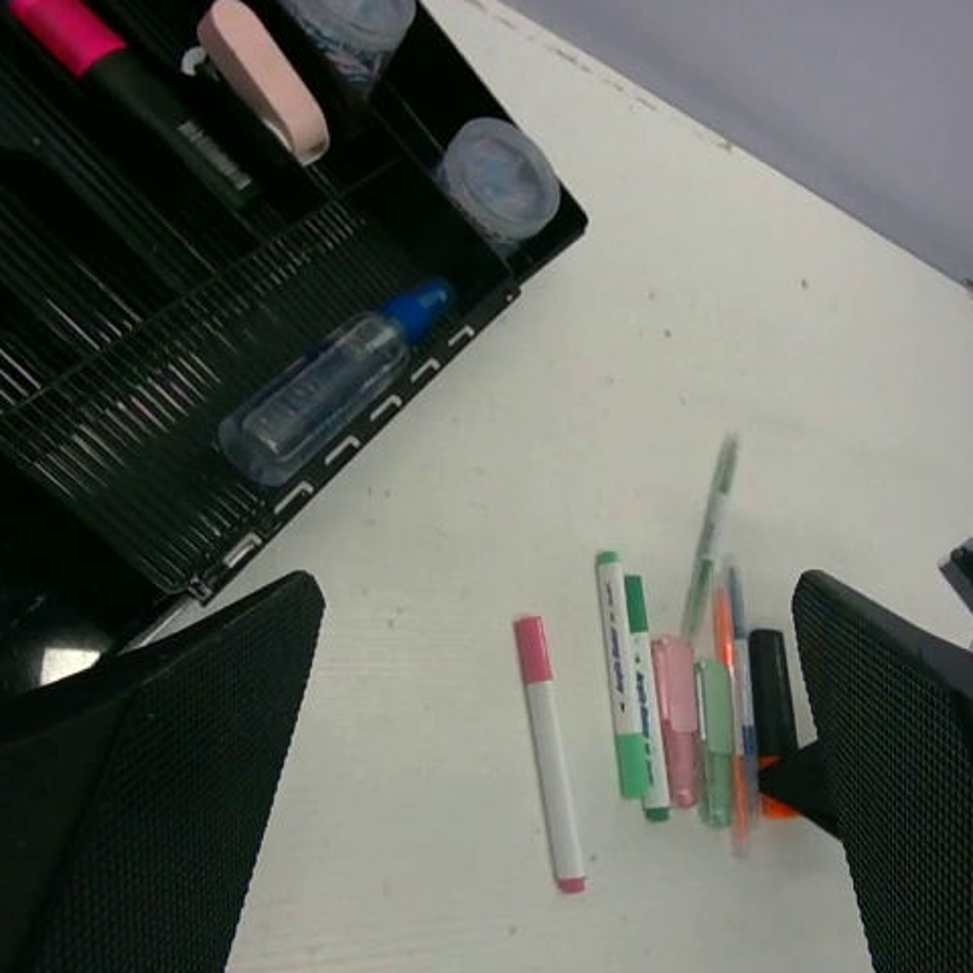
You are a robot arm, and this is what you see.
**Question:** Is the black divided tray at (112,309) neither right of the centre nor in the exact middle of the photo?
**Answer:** yes

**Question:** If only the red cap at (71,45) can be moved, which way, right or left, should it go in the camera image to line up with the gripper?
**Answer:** right

